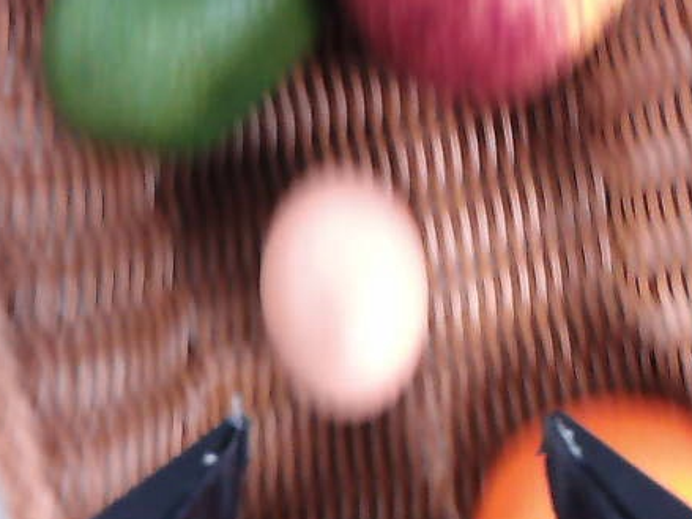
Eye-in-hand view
far object the surface at <483, 338> vs the surface at <604, 418>	The surface at <483, 338>
the surface at <379, 256> distance from viewpoint	17.4 centimeters
depth at the surface at <52, 489>	16.6 centimeters
distance to the surface at <409, 166> minus distance to the surface at <686, 161>	3.4 centimeters
range to the surface at <524, 227>	21.1 centimeters
real distance the surface at <52, 489> to the surface at <409, 166>	12.5 centimeters
